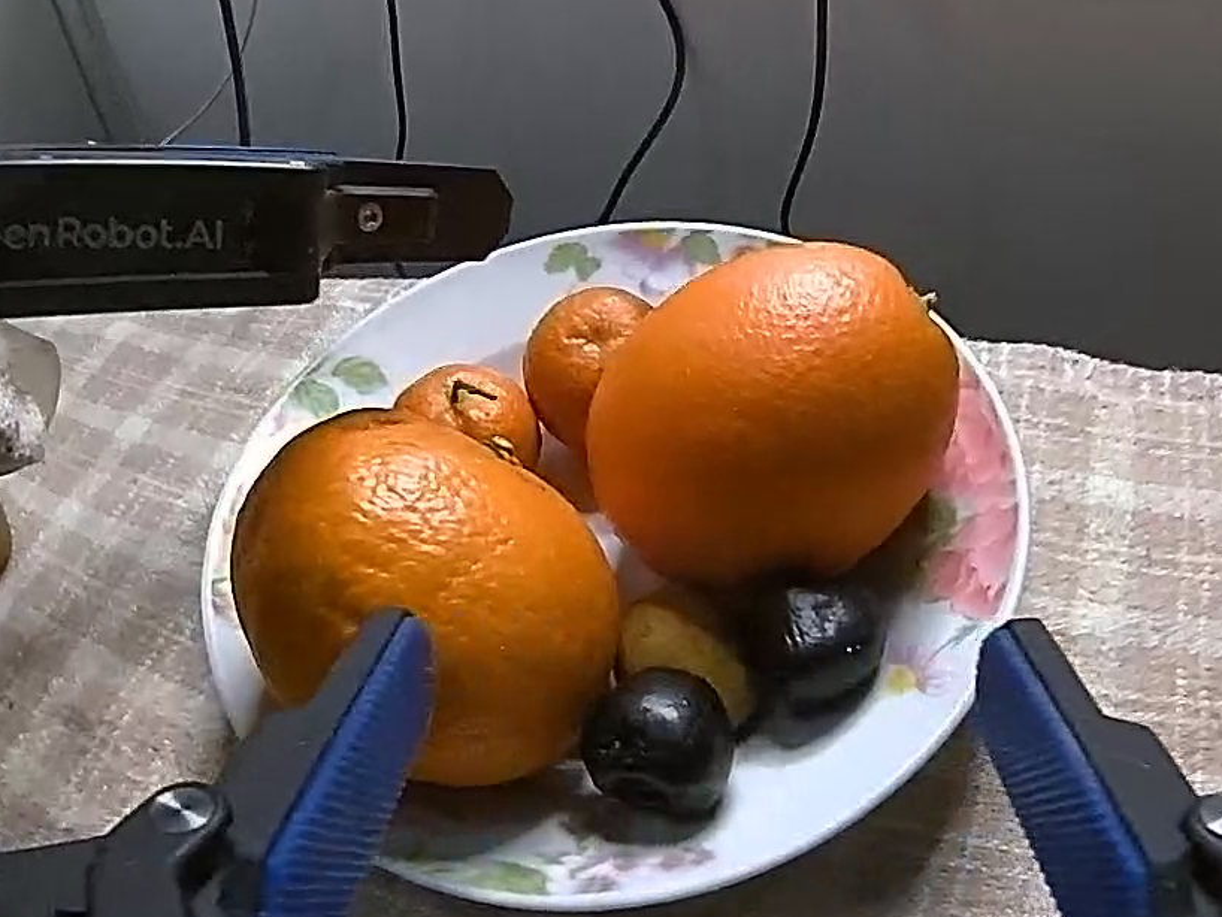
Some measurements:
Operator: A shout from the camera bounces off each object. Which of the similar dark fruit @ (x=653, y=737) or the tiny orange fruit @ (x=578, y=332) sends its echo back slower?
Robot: The tiny orange fruit
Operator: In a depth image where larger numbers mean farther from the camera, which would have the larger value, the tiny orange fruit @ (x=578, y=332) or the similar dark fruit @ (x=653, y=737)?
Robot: The tiny orange fruit
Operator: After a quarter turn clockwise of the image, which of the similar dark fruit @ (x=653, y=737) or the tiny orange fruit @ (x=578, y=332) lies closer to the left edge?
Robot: The similar dark fruit
